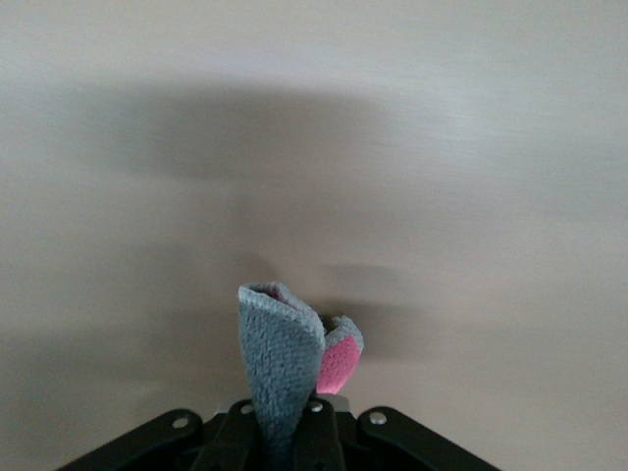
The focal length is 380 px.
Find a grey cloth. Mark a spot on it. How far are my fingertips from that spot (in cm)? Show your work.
Where the fingertips would meet: at (291, 375), depth: about 16.4 cm
Grey cloth: at (282, 333), depth: about 10.9 cm
Ahead = object depth - fingertip depth = 10.9 - 16.4 = -5.5 cm
Right of the fingertips: about 0.1 cm
Down from the fingertips: about -3.2 cm
Distance = sqrt(ahead^2 + right^2 + down^2) = sqrt((-5.5)^2 + 0.1^2 + (-3.2)^2) = 6.4 cm
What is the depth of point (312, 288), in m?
0.17
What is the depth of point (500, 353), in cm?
18.1
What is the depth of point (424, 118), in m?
0.15
